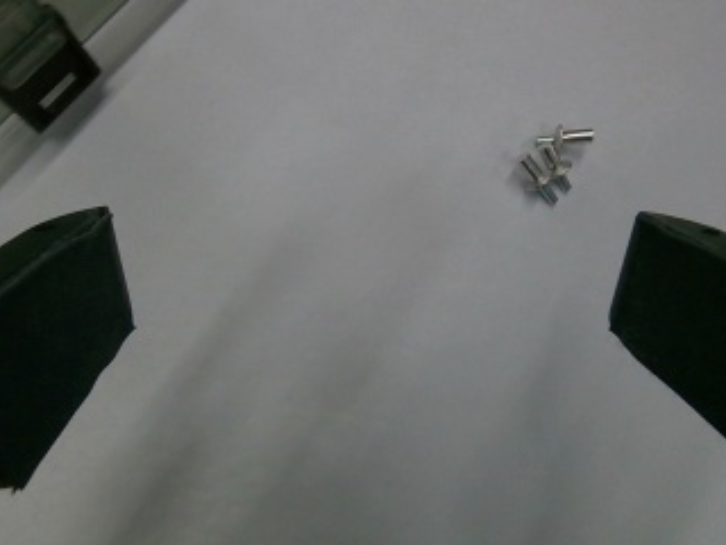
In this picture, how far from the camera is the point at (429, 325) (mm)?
145 mm
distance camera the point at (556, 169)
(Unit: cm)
16.0 cm
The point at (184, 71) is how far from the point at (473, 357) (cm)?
12.6 cm
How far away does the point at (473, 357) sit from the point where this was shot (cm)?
14.5 cm
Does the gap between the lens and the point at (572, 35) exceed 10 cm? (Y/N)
Y
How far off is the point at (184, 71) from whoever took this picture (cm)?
15.3 cm
